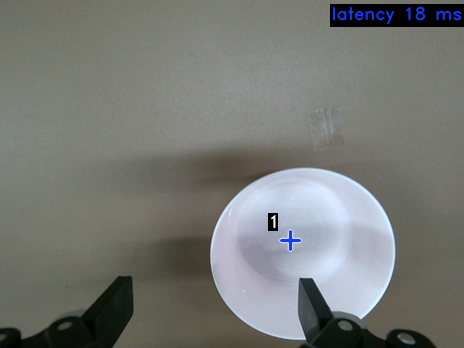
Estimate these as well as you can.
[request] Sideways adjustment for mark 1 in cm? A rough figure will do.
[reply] Right by 6 cm
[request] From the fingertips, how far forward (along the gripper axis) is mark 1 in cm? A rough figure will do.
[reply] Approximately 6 cm
